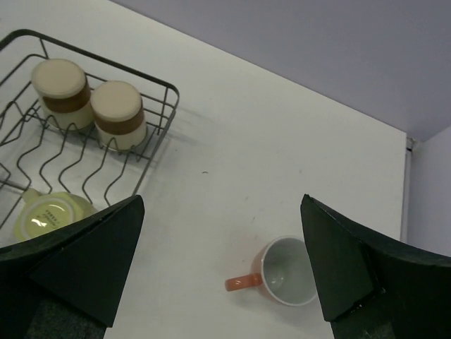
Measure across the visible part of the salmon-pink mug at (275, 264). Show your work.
True span ≈ 7.3 cm
Edge pixels: (268, 297), (283, 236)
Span in the image = sqrt((283 - 268)^2 + (297 - 236)^2) = 63 px
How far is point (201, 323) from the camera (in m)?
0.381
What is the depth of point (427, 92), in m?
0.511
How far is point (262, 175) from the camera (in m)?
0.495
